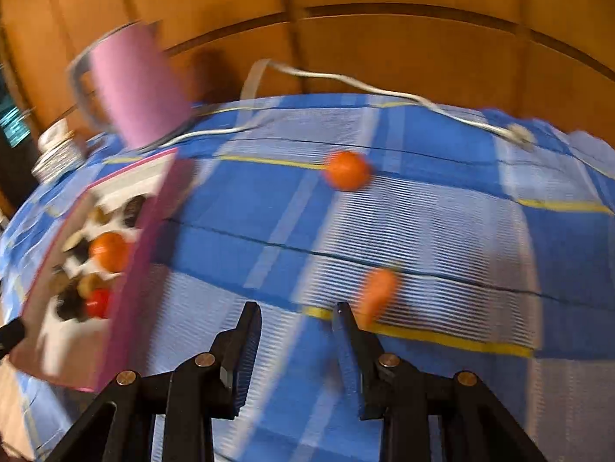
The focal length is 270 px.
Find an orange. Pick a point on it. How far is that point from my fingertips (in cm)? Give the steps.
Where the fingertips would meet: pixel (298, 311), depth ≈ 12.9 cm
Orange: pixel (346, 172), depth ≈ 22.6 cm
Ahead = object depth - fingertip depth = 22.6 - 12.9 = 9.7 cm
Right of the fingertips ≈ 4.3 cm
Down from the fingertips ≈ -9.3 cm
Distance = sqrt(ahead^2 + right^2 + down^2) = sqrt(9.7^2 + 4.3^2 + (-9.3)^2) = 14.1 cm
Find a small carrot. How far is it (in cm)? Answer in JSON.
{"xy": [380, 286], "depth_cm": 15.4}
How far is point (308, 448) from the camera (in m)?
0.111
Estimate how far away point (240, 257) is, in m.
0.212
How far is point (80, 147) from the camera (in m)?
0.556
